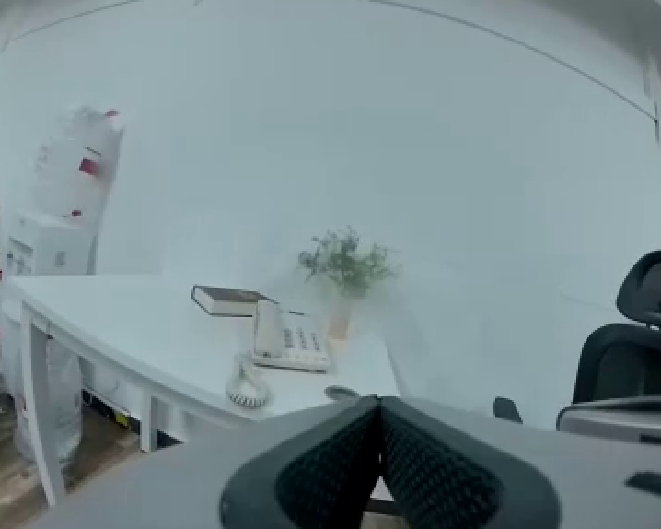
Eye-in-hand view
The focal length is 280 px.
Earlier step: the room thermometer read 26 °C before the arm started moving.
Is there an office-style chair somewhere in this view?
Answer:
Yes, part of a black chair is visible on the right.
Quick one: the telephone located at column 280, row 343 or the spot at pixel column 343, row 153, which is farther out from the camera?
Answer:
the spot at pixel column 343, row 153
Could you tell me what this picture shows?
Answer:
A gripper's dark fingers point toward a white table holding a corded telephone, a book and a leafy plant, with a black chair to the right and plastic-wrapped items to the left.
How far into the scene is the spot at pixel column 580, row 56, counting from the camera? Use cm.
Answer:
81 centimeters
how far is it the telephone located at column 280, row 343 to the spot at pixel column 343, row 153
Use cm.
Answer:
71 centimeters
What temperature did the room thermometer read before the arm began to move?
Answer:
It read 26 °C.
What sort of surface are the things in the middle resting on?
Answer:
A white table against a wall
